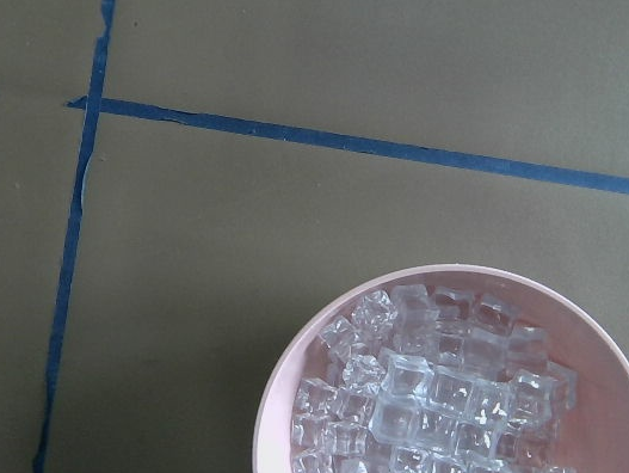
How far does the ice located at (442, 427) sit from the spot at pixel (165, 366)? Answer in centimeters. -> Close to 19.2 cm.
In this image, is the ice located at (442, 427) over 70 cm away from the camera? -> no
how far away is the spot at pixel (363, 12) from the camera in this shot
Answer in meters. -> 0.370 m, roughly.
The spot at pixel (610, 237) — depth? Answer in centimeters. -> Maybe 36.2 cm.
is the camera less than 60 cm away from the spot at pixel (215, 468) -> yes
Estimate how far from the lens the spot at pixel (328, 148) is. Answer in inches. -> That's 14.7 in.
